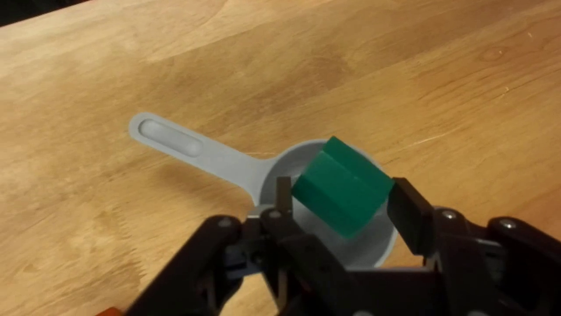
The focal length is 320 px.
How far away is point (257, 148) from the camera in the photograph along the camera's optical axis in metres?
0.253

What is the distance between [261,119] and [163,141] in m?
0.089

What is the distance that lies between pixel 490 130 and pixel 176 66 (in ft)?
0.890

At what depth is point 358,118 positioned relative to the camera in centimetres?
26.8

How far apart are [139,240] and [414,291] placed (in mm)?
198

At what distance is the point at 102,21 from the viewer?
10.21 inches

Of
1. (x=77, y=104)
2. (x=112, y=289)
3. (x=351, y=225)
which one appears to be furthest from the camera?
(x=77, y=104)

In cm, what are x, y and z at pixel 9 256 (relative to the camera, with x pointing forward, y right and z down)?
(21.7, -18.3, 6.5)

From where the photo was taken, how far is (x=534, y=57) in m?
0.302

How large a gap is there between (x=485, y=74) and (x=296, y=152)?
0.214 metres

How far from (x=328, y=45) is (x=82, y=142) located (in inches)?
8.31

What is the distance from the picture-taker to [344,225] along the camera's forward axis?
0.162 meters

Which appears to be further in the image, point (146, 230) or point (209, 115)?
point (209, 115)

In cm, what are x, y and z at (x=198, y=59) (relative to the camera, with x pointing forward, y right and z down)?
(26.2, -6.8, -8.2)

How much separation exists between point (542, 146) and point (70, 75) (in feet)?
1.300

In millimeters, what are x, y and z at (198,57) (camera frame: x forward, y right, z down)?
(263, -68, -83)

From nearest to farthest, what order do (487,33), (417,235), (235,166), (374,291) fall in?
(374,291), (417,235), (235,166), (487,33)

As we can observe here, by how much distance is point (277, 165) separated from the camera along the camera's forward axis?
19.2cm

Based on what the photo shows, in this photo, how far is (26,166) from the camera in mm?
230

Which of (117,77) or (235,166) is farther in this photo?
(117,77)

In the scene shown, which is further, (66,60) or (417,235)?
(66,60)

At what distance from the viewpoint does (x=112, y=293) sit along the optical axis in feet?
0.719

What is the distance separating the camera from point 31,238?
0.723ft
